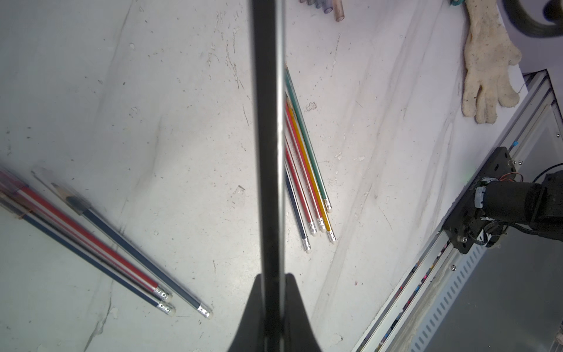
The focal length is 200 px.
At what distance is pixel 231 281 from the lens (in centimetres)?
22.0

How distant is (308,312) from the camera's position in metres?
0.254

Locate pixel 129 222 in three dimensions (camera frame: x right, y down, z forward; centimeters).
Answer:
(-14.0, 4.4, 18.7)

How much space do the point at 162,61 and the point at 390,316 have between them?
1.435 feet

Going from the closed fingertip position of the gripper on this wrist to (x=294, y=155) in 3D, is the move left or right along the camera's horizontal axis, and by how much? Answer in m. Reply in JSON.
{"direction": "right", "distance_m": 0.020}

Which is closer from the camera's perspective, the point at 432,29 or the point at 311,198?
the point at 311,198

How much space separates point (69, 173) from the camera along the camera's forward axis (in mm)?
171

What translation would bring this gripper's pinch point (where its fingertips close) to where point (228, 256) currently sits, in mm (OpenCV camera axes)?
(-54, 35, 123)

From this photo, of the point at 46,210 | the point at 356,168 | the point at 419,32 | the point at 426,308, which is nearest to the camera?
the point at 46,210

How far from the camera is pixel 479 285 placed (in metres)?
0.371

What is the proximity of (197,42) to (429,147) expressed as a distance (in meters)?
0.353

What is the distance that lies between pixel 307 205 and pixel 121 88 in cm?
22.0

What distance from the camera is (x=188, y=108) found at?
0.200 metres

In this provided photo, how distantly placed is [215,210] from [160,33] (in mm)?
170

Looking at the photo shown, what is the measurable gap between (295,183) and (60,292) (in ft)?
0.783

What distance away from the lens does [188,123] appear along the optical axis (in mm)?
200

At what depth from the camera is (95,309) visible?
181 mm

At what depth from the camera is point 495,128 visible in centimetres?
37.2

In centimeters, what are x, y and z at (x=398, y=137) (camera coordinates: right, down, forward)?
(18.0, -5.0, 29.3)

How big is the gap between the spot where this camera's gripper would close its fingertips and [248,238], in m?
0.135

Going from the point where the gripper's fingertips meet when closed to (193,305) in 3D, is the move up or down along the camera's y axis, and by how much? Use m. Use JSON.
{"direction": "down", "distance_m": 0.077}

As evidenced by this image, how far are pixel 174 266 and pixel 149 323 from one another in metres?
0.055

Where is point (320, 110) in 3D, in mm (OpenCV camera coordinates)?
(54, -74, 249)

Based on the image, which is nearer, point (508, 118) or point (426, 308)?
point (426, 308)

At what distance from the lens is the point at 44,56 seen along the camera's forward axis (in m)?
0.163

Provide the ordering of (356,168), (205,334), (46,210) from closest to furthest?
(46,210) → (205,334) → (356,168)

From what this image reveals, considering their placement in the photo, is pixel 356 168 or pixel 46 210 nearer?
pixel 46 210
